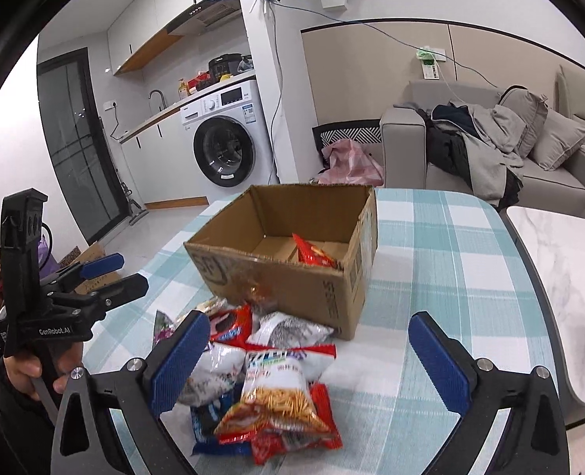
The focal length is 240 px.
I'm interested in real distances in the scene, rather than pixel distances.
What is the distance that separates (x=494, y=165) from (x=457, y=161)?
7.77 inches

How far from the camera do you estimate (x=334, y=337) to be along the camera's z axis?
267 millimetres

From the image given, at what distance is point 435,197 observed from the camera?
0.492m

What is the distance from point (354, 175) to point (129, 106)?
2813mm

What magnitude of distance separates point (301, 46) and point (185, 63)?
1.303 metres

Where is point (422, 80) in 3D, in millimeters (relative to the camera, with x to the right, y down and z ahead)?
(954, -1219, 1335)

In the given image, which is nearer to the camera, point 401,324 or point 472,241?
point 401,324

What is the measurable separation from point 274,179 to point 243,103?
1.994 ft

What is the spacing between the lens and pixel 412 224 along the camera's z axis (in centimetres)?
42.7

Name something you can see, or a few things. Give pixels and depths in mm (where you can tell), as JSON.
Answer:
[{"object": "grey sofa", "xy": [551, 184]}, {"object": "cardboard box", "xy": [298, 278], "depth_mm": 226}, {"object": "washing machine", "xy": [224, 134], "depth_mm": 1605}, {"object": "noodle-snack bag", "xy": [275, 400], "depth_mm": 143}, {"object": "checked worktop", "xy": [447, 282], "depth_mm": 291}]

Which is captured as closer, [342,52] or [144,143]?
[342,52]

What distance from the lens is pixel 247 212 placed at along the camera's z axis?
412 mm

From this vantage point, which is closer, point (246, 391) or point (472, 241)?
point (246, 391)

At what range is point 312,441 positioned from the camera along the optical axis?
158 mm

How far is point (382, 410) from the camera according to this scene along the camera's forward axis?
0.180 m

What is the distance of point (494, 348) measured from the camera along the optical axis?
18.5 centimetres

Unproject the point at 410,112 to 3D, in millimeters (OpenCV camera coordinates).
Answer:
(704, -781, 1193)

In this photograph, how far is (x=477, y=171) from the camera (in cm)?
82.1
